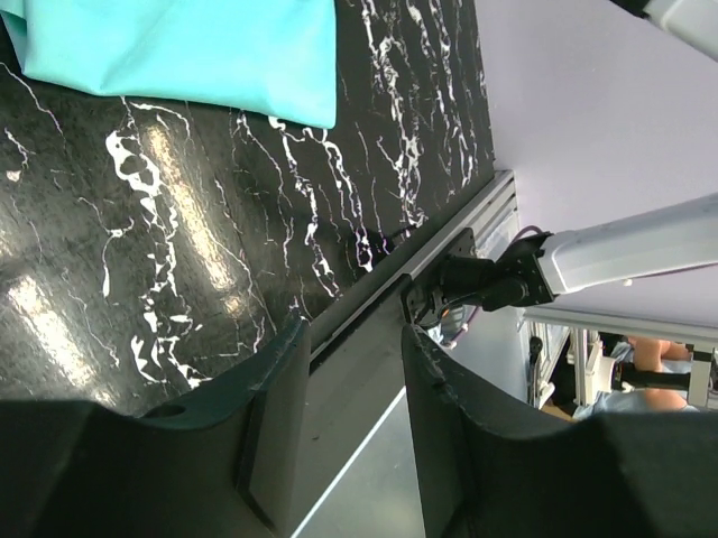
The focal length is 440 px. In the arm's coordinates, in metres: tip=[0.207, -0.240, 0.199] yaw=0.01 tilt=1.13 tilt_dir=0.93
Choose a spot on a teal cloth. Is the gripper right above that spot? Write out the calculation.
Teal cloth: pixel (250, 55)
Where the gripper would land: (109, 289)
Offset right in the picture ~ 0.081 m
Offset up in the picture ~ 0.158 m
Picture right, in the arm's axes = (cos(yaw), sin(yaw)) = (cos(0.01), sin(0.01)) = (1.000, 0.010)
Picture up, in the arm's axes = (-sin(yaw), cos(yaw)) = (-0.010, 1.000)
Move = offset right * picture right + offset up * picture up = 0.081 * (1.000, 0.010) + 0.158 * (-0.010, 1.000) = (0.079, 0.159) m
Goal = tip + move = (0.207, -0.240) + (0.079, 0.159) = (0.286, -0.081) m
Length of the move = sqrt(0.079**2 + 0.159**2) = 0.178 m
Lined up (within 0.02 m)? 0.178 >= 0.02, so no
